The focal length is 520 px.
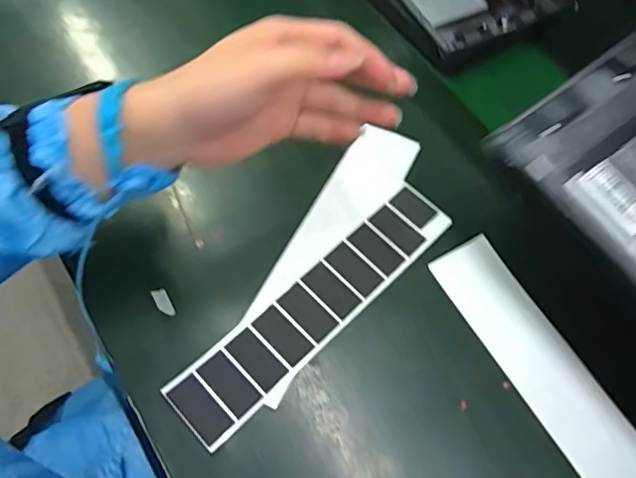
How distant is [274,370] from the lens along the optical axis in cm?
39.4

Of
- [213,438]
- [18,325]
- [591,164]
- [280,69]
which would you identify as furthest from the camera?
[18,325]

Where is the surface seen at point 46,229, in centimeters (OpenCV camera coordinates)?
(-17.2, -0.6, 32.7)

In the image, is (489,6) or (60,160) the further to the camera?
(489,6)

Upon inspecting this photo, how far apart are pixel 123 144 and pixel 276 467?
0.24 m

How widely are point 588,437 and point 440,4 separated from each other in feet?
1.43

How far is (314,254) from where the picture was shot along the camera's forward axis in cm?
43.5

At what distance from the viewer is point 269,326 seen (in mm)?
408

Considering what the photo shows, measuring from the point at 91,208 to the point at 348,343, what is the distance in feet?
0.69

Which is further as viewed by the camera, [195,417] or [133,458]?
[133,458]

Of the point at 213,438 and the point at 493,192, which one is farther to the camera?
the point at 493,192

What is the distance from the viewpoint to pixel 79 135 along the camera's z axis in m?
0.30

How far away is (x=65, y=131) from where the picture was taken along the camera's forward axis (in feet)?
0.99

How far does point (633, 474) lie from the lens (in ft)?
1.21

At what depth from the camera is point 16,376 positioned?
106.4 cm

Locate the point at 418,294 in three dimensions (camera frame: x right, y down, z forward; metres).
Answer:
(0.080, 0.044, 0.421)

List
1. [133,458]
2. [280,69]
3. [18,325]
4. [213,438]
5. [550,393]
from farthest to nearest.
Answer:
[18,325]
[133,458]
[550,393]
[213,438]
[280,69]

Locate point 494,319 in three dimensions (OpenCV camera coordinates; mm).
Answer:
(156, 72, 465)

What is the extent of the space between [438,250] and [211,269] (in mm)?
191

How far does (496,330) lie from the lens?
46.1cm

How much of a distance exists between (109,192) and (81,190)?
0.02 meters

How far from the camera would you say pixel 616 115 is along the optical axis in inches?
13.05

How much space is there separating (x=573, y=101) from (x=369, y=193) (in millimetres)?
181
